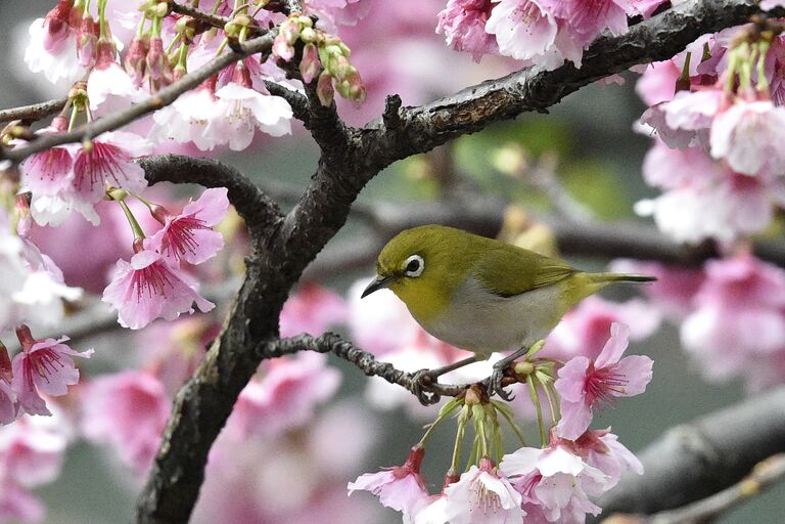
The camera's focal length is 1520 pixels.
A ruler laid along the bird near [482, 292] would read about 0.100 m.
